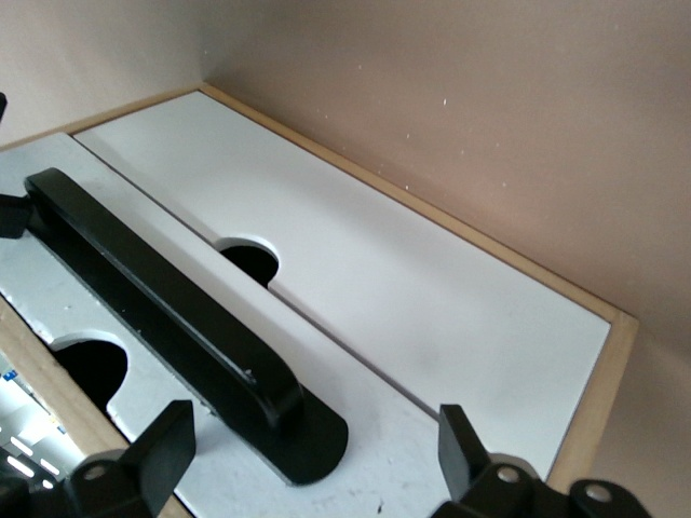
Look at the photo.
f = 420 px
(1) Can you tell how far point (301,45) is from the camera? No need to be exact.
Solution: roughly 24 cm
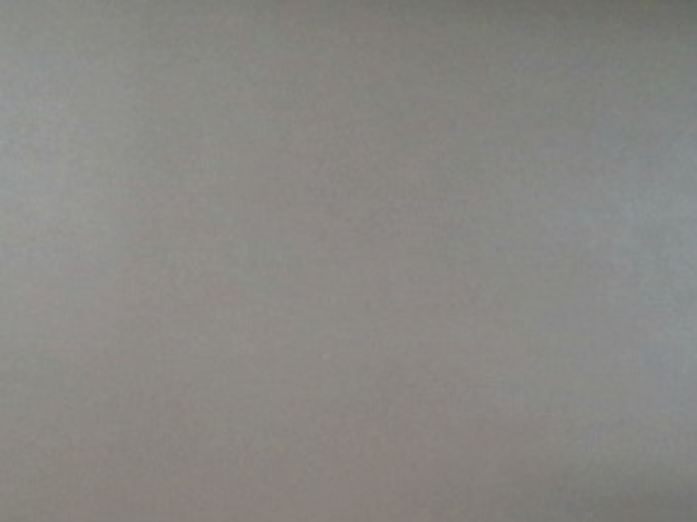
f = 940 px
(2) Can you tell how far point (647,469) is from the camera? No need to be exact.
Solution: roughly 56 cm
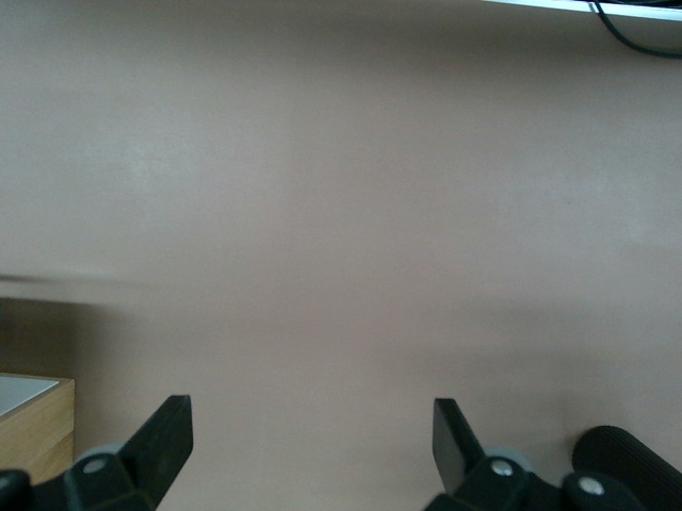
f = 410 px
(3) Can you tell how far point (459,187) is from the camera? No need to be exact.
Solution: roughly 54 cm
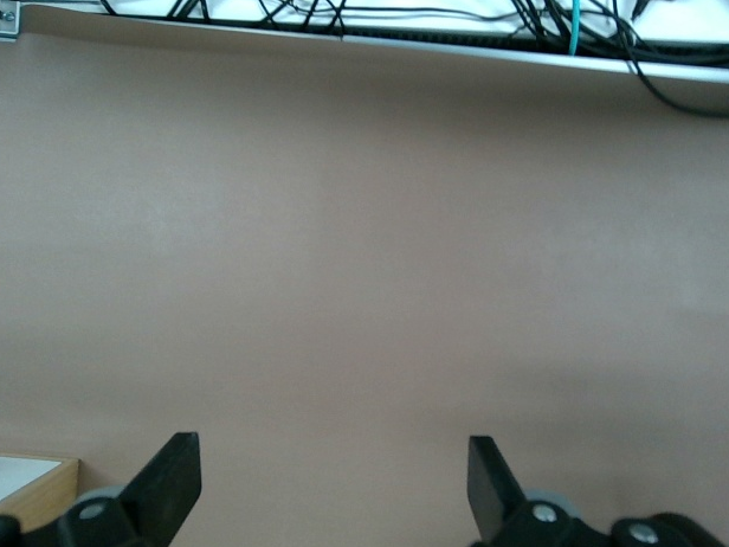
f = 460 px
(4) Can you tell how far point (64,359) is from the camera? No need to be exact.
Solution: roughly 57 cm
